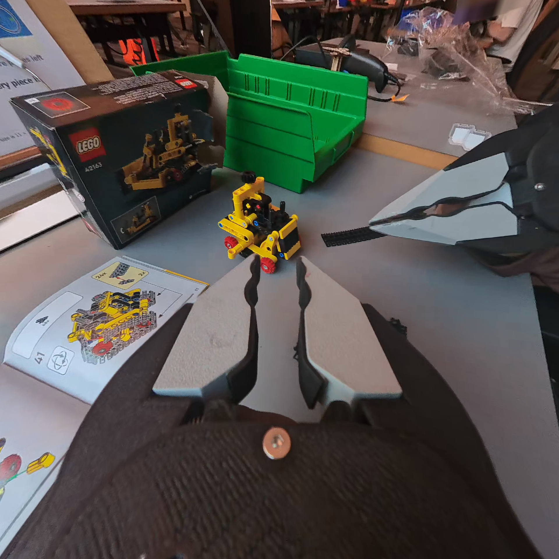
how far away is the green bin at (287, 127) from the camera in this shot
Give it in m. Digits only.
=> 0.270
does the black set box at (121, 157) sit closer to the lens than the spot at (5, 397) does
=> No
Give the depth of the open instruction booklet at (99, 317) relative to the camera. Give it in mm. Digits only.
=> 181
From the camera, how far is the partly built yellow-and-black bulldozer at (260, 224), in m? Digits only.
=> 0.220
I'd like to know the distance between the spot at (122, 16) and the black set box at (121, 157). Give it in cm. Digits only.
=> 201.9
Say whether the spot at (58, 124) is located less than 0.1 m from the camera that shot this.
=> No
